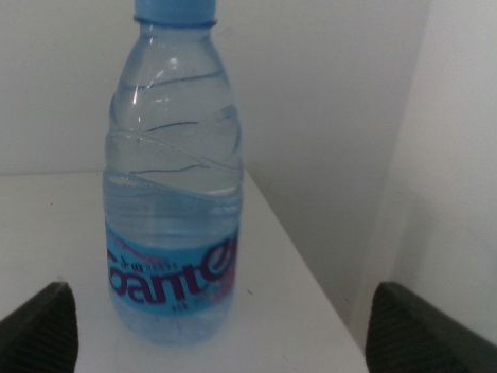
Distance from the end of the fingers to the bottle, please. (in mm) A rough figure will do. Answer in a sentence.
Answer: The gap is 95 mm.
